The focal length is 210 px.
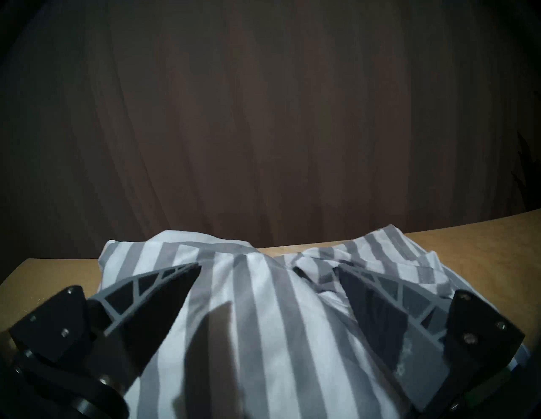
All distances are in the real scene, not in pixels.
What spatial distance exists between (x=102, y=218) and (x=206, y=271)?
3.837ft

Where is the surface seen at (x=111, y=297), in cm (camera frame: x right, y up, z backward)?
(-5.5, -3.2, -6.5)

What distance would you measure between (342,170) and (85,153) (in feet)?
3.734

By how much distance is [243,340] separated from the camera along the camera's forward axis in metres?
0.121

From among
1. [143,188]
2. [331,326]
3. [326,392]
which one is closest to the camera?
[326,392]

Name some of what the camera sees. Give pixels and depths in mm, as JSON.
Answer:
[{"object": "striped cloth", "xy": [264, 328], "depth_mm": 128}]

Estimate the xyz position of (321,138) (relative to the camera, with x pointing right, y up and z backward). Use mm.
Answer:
(187, 239, -695)

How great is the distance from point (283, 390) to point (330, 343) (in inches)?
1.58

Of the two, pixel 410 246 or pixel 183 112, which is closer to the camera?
pixel 410 246

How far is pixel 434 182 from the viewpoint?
700 mm

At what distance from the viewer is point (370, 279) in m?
0.085

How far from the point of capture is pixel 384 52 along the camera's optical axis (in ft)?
1.768

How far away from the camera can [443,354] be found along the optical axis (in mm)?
42

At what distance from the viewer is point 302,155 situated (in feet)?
2.398

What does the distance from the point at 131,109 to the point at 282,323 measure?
0.931 m

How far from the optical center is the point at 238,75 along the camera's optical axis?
637 mm

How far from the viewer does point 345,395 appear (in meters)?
0.097

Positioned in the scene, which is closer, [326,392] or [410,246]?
[326,392]
